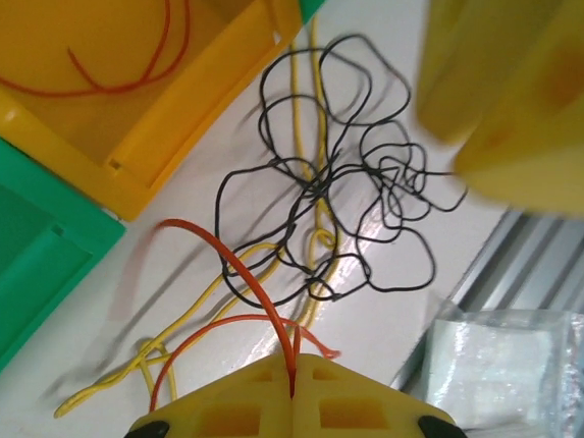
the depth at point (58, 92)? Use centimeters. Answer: About 17.6 cm.
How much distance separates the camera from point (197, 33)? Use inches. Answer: About 7.8 in.
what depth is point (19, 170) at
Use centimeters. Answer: About 11.4 cm.
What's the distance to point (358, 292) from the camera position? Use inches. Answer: About 9.0 in.
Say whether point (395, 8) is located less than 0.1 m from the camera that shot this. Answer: No.
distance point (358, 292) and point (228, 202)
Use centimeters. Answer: About 9.0 cm.
